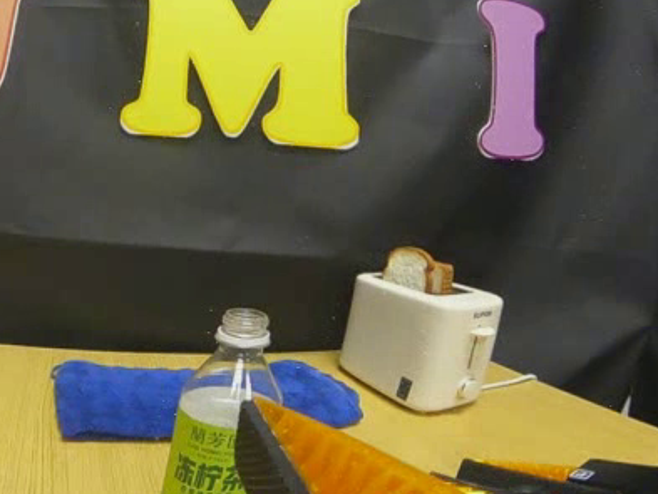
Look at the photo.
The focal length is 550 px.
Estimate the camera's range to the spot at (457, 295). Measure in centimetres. 61.2cm.
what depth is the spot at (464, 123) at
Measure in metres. 0.784m.
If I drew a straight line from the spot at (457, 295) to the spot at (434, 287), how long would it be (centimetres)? 4.4cm.
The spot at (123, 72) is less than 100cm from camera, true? Yep.
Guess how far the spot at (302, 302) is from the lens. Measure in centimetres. 73.6cm.
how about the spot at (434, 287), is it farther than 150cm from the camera Nope.
